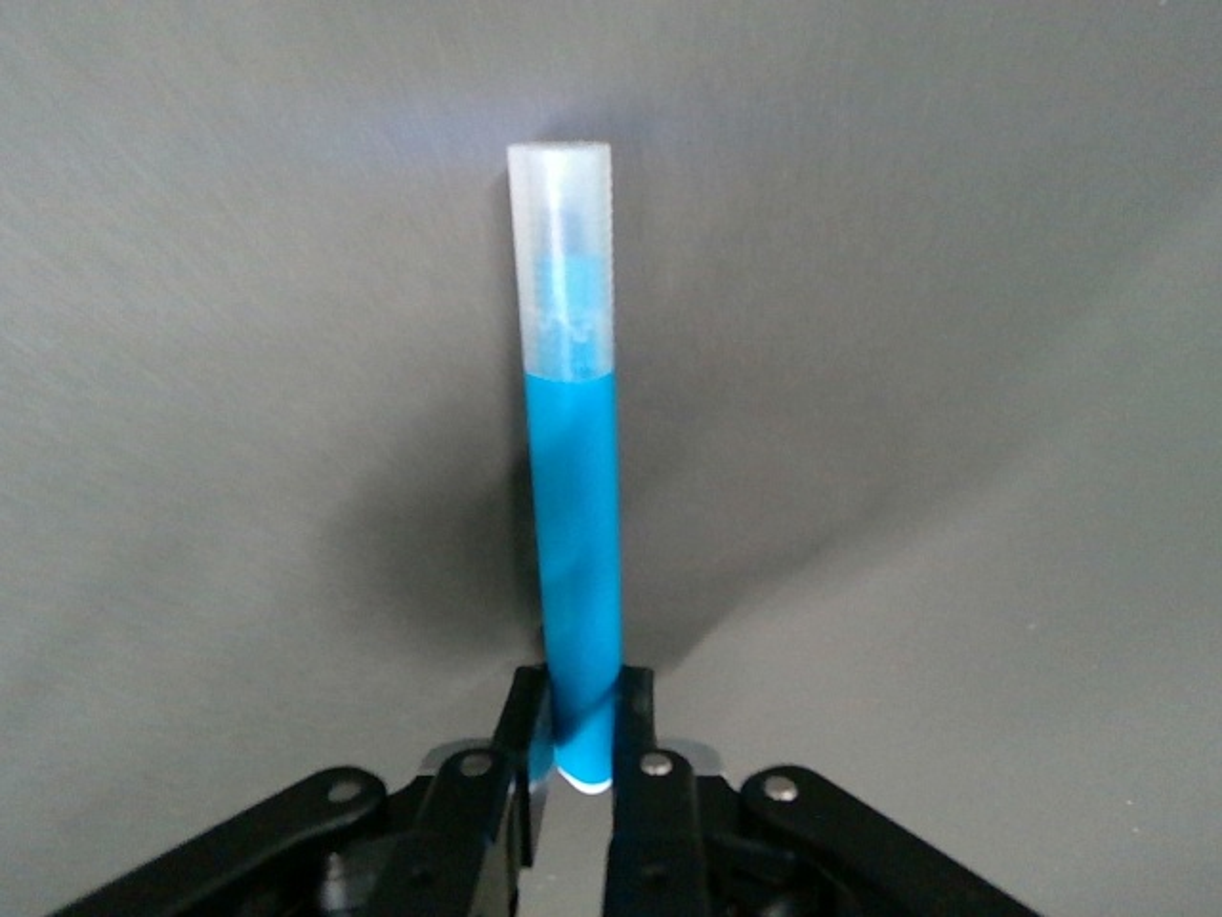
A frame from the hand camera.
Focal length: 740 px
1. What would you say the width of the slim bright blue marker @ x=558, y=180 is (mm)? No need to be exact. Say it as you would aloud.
Fifteen millimetres.
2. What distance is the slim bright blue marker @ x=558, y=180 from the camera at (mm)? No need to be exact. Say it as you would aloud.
One hundred six millimetres.
